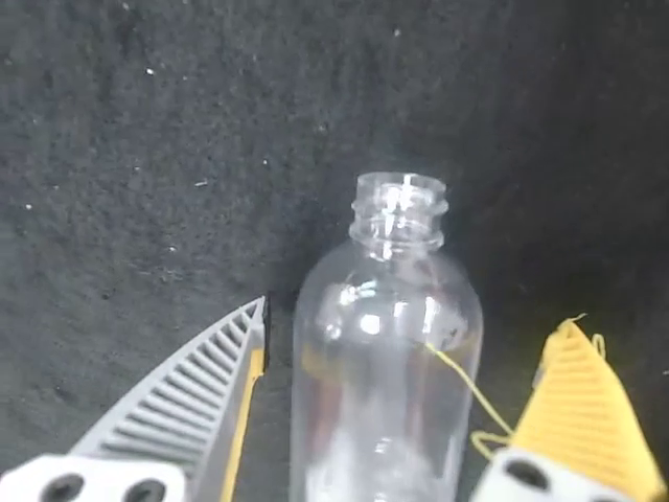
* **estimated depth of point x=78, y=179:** 13.2 cm
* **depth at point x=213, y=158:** 12.6 cm
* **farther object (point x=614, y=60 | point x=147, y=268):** Point x=147, y=268
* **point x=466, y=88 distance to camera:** 11.7 cm
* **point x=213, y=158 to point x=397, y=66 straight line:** 5.3 cm
